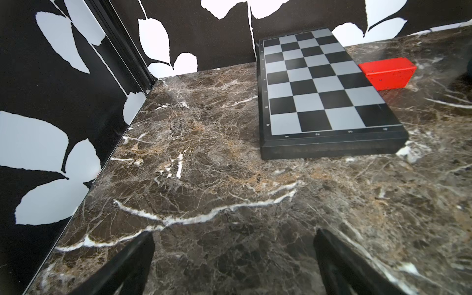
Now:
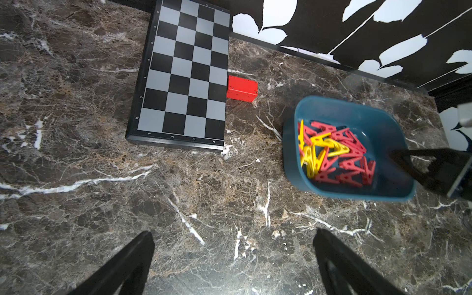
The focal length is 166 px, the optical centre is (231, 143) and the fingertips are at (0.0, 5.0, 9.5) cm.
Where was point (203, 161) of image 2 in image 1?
[372, 170]
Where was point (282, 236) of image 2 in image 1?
out of view
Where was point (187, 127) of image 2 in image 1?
[334, 121]
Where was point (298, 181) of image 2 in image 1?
out of view
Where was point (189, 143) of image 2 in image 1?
[346, 138]
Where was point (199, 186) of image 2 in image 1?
[387, 209]
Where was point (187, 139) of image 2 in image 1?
[340, 133]
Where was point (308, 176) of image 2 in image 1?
out of view
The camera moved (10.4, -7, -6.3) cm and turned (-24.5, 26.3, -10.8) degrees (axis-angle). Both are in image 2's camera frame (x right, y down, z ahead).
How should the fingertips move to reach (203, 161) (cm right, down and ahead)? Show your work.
Same point in image 1: (372, 170)
Lens distortion: small
With the camera's turn undone = (372, 170) rotated by (24.5, -26.3, 10.8) degrees = (273, 113)
Parallax in x = 273 - 203 = 70 px
Pixels from centre = 273 - 231 = 42 px
Depth = (focal length × move right - pixels from centre × move ahead) / parallax = (166 × 10.4 - 42 × (-6.3)) / 70 = (1726.4 - (-264.6)) / 70 = 1991 / 70 = 28.4 cm
Right of the camera = (x - centre x) × depth / focal length = (203 - 231) × 28.4 / 166 = -4.8 cm
Down from the camera = (y - centre y) × depth / focal length = (161 - 143) × 28.4 / 166 = 3.1 cm
From the fingertips = (right, down, depth) - fingertips = (-4.8, 3.1, 28.4) - (0.0, 5.0, 9.5) = (-4.8, -1.9, 18.9) cm
Between the fingers? no
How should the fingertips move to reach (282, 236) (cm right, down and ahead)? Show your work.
Same point in image 1: out of view, so can't triangulate
Depth ≈ 28.6 cm
Right of the camera ≈ 8.7 cm
Down from the camera ≈ 15.1 cm
From the fingertips = (right, down, depth) - fingertips = (8.7, 15.1, 28.6) - (0.0, 5.0, 9.5) = (8.7, 10.1, 19.1) cm
Between the fingers? no
